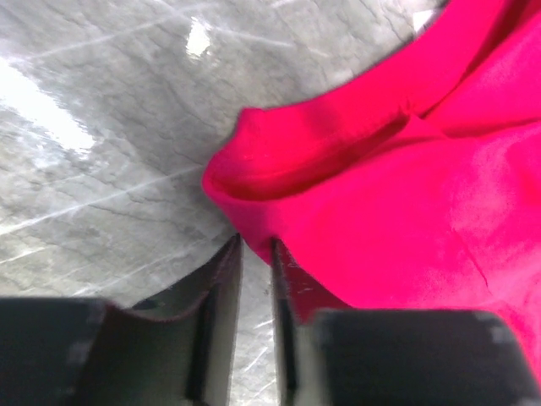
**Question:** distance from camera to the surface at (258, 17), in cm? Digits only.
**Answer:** 11.6

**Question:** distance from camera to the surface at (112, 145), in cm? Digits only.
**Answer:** 11.9

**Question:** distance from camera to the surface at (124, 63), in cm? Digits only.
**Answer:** 10.9

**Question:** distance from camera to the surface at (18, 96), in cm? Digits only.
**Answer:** 10.4

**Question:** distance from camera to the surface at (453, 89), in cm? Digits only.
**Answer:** 14.6

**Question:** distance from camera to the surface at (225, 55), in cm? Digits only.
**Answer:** 11.8

